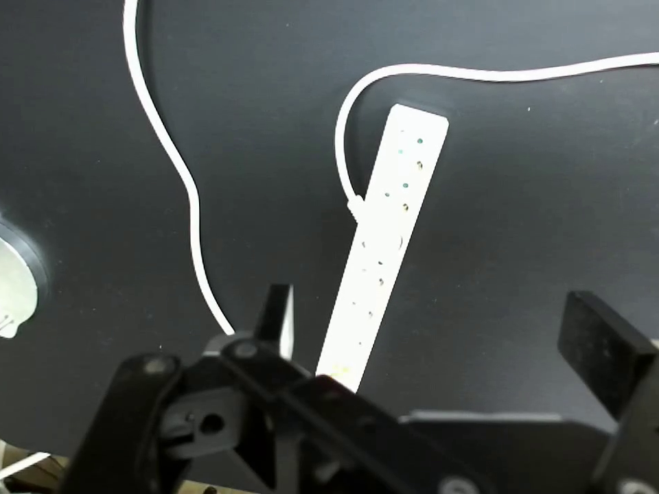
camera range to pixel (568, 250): 18 inches
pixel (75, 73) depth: 20 inches
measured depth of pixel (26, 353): 28 inches
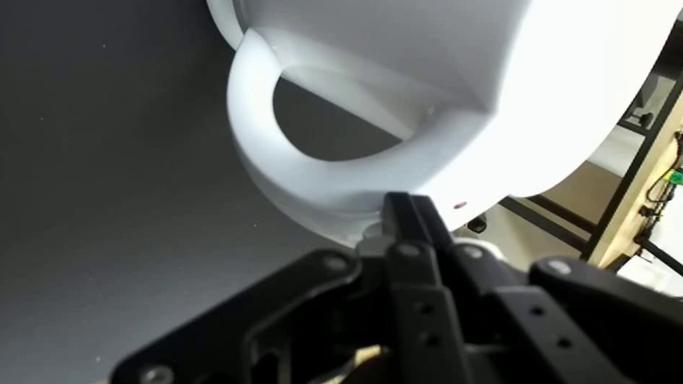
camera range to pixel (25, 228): 11 inches
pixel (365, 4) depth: 8 inches
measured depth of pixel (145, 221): 13 inches
